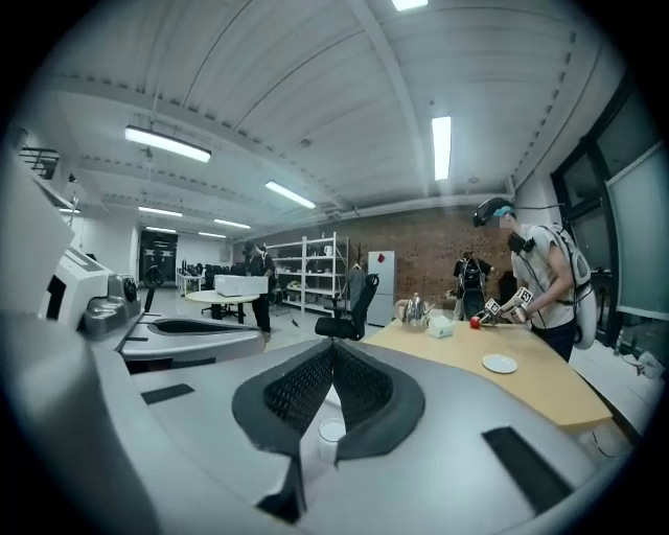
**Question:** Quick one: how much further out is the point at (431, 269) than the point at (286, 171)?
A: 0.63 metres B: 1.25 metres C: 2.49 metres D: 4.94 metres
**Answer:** A

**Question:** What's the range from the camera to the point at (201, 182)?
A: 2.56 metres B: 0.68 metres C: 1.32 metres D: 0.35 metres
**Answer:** A

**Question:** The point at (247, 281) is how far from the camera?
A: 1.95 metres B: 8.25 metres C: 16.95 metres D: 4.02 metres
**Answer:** A

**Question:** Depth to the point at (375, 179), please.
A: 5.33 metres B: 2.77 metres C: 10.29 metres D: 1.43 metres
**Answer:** B

